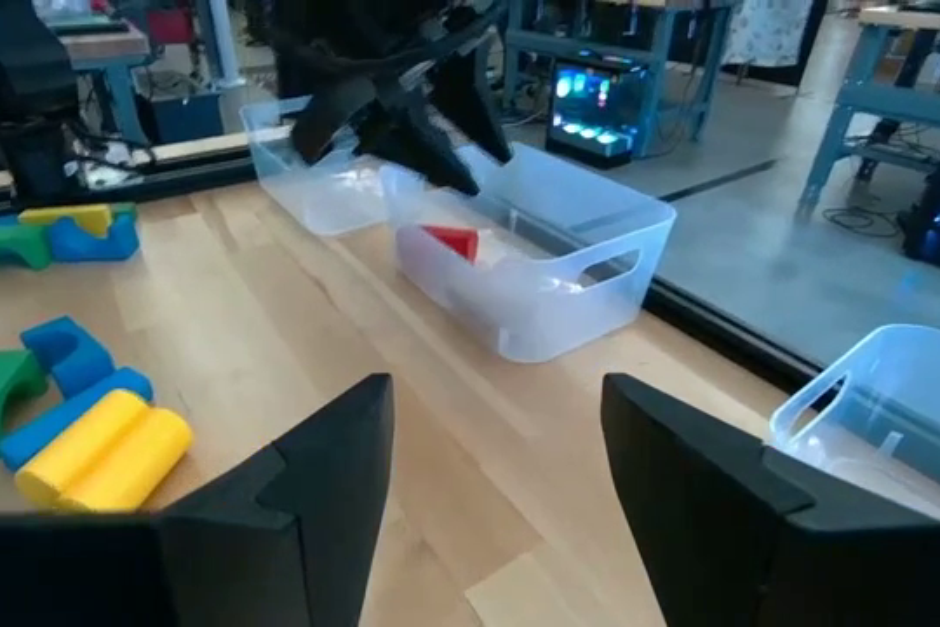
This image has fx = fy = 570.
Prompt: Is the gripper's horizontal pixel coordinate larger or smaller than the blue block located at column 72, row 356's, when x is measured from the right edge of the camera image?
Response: smaller

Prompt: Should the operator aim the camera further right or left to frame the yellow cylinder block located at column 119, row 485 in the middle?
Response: left

